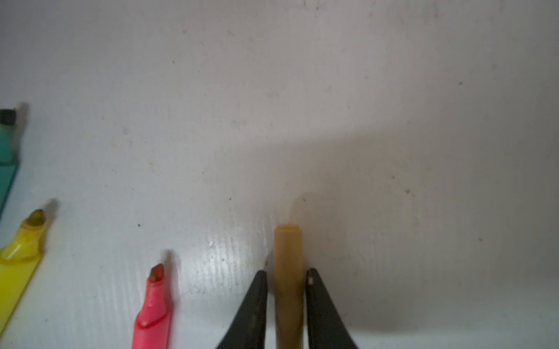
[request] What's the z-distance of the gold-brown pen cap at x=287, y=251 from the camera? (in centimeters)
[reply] 8.7 cm
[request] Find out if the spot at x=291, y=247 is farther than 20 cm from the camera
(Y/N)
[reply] N
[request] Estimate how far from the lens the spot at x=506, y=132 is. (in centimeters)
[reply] 8.5 cm
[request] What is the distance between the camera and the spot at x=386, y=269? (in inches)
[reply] 3.7 in
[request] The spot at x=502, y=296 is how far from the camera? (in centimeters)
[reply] 9.1 cm
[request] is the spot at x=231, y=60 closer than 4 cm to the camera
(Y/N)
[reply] N
